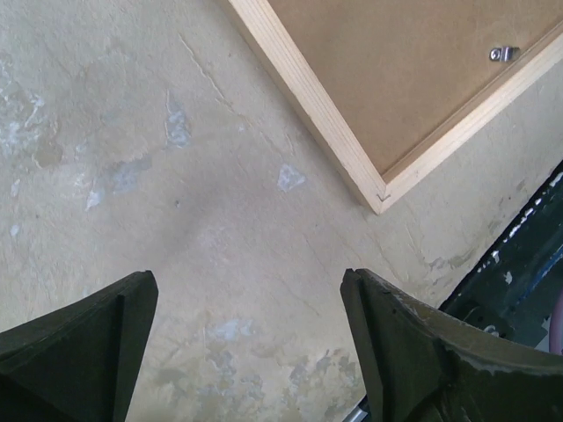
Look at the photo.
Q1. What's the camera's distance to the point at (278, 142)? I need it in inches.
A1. 8.4 inches or so.

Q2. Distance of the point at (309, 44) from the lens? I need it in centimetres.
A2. Approximately 19.1 centimetres.

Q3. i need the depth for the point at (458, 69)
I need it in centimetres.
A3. Around 22.3 centimetres.

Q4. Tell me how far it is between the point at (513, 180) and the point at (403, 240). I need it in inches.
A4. About 3.8 inches.

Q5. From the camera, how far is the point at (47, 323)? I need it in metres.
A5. Looks like 0.089 metres.

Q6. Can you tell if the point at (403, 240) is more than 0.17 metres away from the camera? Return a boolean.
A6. true

